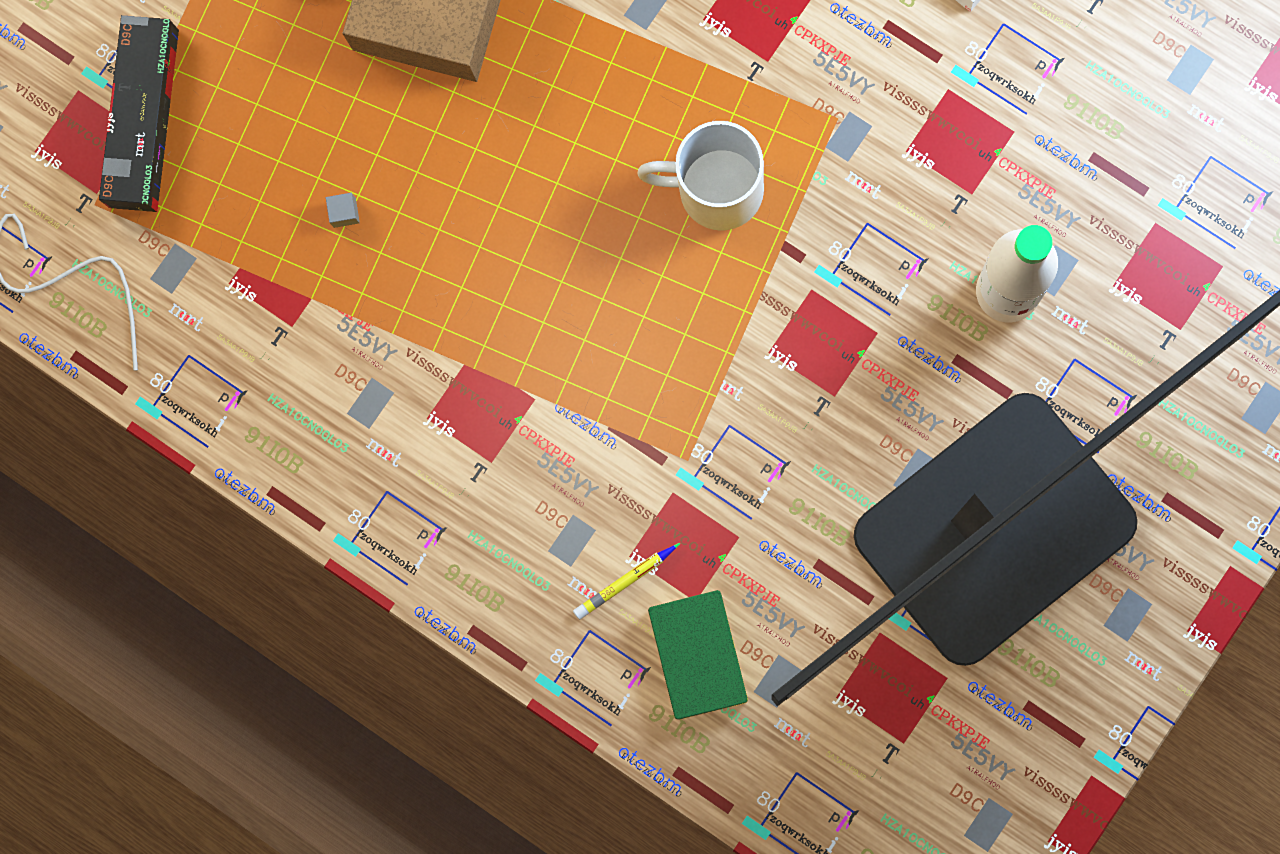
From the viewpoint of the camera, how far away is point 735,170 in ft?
7.666

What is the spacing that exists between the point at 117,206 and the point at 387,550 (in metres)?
0.414

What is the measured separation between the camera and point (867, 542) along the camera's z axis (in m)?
2.283

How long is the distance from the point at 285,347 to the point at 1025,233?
0.707 meters

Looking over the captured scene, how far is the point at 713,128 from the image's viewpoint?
225.2cm

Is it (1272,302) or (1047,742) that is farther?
(1047,742)

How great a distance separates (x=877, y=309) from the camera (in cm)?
231.8

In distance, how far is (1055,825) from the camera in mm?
2254

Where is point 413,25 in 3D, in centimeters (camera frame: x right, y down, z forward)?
(-20.9, -37.1, 231.1)

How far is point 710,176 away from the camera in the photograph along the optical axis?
233.7 centimetres

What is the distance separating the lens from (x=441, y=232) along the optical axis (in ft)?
7.704

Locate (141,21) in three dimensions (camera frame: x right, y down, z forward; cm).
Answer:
(-46.7, -38.0, 234.7)

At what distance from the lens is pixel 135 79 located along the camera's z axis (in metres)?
2.341

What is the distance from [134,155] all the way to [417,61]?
0.911ft

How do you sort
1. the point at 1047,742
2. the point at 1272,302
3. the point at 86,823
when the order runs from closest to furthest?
the point at 1272,302 → the point at 1047,742 → the point at 86,823

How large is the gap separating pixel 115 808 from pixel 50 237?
103.6 cm

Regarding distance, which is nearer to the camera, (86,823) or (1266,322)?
(1266,322)

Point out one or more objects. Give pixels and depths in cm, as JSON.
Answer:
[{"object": "mug", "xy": [714, 175], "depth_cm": 233.7}, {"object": "pen", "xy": [623, 582], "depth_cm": 229.0}]
